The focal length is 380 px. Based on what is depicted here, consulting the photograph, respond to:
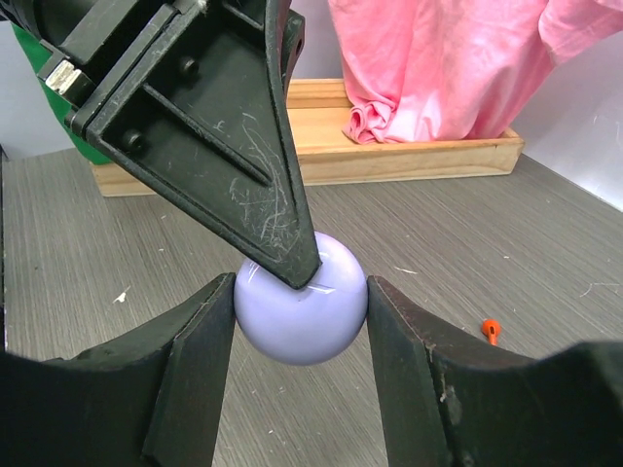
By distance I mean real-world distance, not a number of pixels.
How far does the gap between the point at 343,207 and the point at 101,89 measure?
0.390 metres

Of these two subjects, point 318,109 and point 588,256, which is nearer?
point 588,256

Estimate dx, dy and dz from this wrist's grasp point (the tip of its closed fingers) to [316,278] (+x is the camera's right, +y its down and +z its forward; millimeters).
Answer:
(6, -4, -18)

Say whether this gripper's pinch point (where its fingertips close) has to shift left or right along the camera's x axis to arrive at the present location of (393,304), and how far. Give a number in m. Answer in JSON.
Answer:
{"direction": "right", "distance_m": 0.027}

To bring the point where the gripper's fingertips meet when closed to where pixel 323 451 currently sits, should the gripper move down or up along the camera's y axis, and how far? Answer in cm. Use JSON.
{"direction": "down", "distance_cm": 14.0}

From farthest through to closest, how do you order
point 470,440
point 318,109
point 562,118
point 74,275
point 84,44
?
point 318,109
point 562,118
point 74,275
point 84,44
point 470,440

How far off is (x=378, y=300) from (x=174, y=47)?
101mm

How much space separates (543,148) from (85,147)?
25.31 inches

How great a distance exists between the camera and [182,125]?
0.124m

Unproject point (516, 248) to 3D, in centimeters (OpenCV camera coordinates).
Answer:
(24.6, 1.2, 44.4)

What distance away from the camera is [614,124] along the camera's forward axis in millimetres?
506

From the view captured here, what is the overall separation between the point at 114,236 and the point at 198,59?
362mm

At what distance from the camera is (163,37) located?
11.5 centimetres

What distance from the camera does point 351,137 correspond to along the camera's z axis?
23.37 inches

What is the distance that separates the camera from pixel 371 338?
0.136m

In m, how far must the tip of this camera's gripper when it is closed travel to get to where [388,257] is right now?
0.294

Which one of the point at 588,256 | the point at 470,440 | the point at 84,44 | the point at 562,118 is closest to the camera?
the point at 470,440

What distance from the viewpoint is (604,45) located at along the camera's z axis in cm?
48.9

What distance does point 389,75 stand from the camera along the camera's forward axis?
62.3 cm

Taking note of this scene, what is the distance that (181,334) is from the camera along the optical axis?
0.089m

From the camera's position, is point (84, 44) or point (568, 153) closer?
point (84, 44)

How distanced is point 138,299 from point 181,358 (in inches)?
12.62

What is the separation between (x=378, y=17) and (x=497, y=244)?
1.215 ft

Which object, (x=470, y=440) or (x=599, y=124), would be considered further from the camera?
(x=599, y=124)

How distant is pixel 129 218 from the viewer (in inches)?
18.04

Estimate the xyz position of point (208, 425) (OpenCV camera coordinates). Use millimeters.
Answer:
(-28, 54, 109)

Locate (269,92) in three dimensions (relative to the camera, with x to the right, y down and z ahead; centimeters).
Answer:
(-1.3, -4.9, 12.9)
